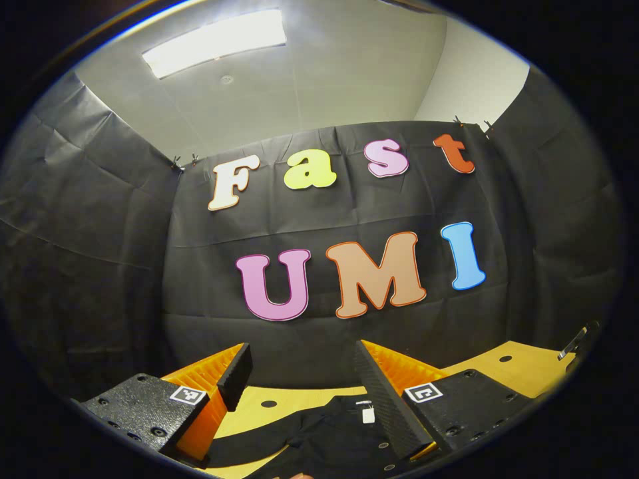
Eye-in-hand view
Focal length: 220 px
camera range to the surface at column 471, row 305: 59.4 cm
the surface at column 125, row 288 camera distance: 52.7 cm
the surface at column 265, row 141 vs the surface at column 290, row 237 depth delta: 23.0 cm
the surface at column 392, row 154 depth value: 82.5 cm
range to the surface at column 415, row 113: 186.1 cm
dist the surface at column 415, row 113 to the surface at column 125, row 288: 298.3 cm
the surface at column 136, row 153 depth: 62.0 cm
